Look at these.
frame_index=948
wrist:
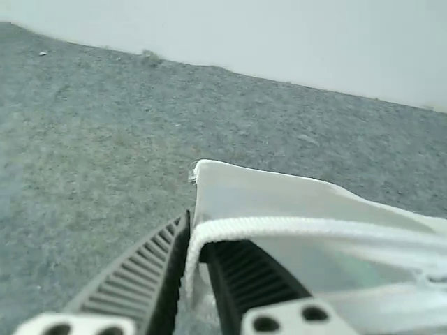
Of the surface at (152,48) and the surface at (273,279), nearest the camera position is the surface at (273,279).
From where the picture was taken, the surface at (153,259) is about 4in away.
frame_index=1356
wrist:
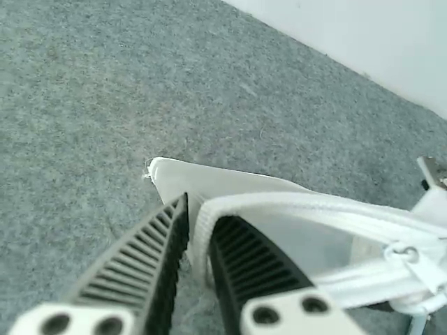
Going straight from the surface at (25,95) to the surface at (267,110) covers 11in.
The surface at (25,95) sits 12in from the camera.
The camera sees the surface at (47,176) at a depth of 11in.
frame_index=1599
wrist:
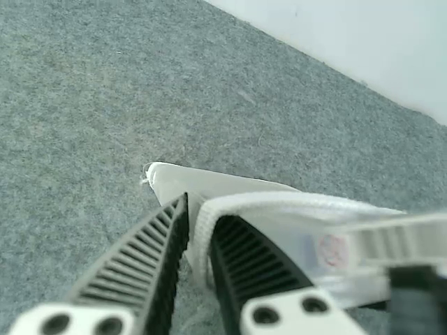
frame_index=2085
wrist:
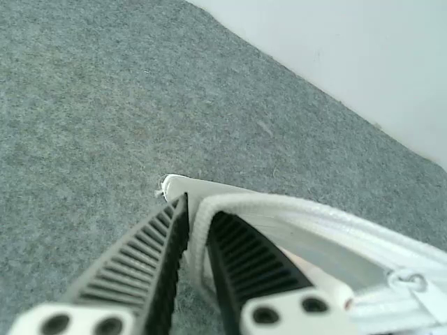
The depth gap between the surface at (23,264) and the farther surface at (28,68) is 3in.
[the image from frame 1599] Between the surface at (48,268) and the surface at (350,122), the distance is 17in.
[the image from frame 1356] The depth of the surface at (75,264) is 10in.
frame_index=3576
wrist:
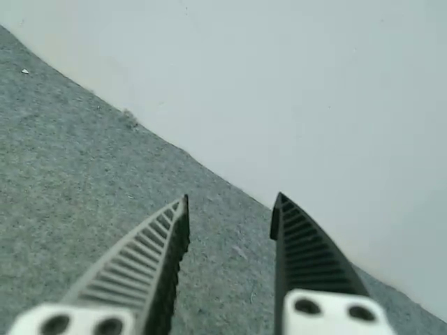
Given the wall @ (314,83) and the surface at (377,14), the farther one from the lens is the wall @ (314,83).
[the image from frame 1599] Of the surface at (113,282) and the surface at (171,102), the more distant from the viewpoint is the surface at (171,102).
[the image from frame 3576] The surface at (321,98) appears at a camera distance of 18in.
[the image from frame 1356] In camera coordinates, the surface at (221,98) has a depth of 16in.
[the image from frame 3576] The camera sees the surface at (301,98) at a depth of 18in.
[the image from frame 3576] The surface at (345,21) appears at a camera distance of 16in.
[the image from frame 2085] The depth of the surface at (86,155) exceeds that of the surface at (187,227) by 6in.
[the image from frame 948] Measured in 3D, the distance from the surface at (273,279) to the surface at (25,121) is 13in.
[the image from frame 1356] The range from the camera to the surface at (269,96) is 17in.
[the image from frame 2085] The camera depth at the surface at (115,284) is 3in.
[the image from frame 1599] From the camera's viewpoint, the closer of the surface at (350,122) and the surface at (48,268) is the surface at (48,268).
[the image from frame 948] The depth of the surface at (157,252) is 4in.
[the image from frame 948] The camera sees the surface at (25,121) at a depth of 13in.
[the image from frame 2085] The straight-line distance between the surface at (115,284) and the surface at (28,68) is 11in.
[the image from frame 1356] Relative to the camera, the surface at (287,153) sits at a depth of 16in.
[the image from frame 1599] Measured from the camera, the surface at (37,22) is 14in away.
